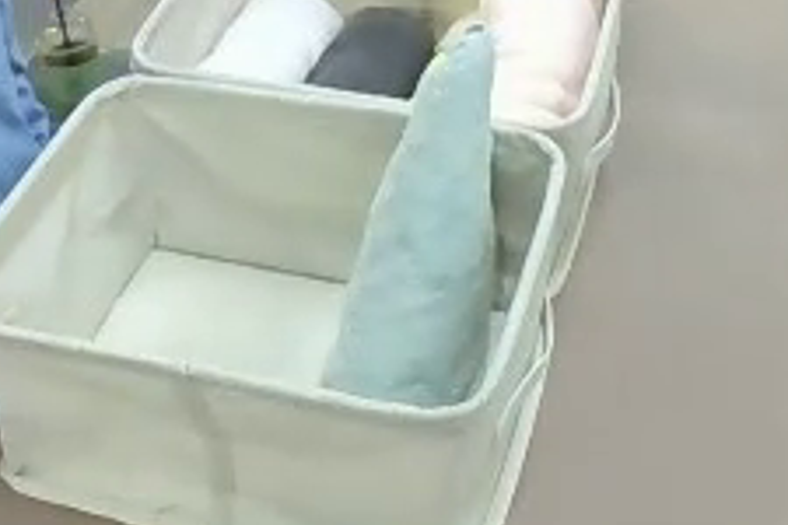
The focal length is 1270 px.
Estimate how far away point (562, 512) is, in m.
0.676
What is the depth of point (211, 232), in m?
0.807
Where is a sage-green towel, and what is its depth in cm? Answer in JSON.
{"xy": [425, 285], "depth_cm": 64.1}
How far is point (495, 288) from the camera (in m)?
0.683
